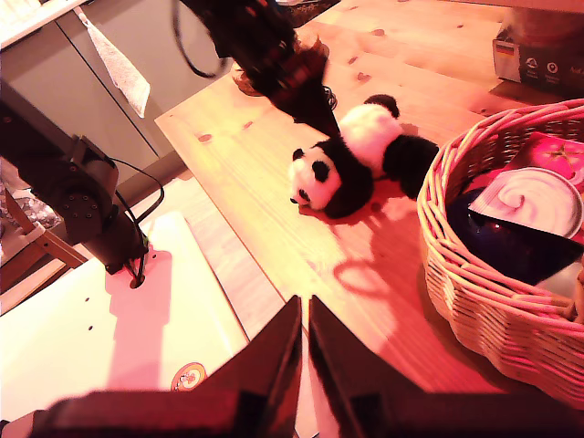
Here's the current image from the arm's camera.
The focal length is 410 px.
What is the depth value of the point at (398, 175)? Roughly is fine. Write numbers in words. nineteen inches
Give me the direct distance from the panda @ (350, 160) to the point at (398, 175). Roughly is fine. Write numbers in words. two inches
From the camera, how far is the panda @ (350, 160)? Roughly is fine. Write numbers in words. eighteen inches
Nearer to camera: the point at (57, 73), or the point at (279, 174)? the point at (279, 174)
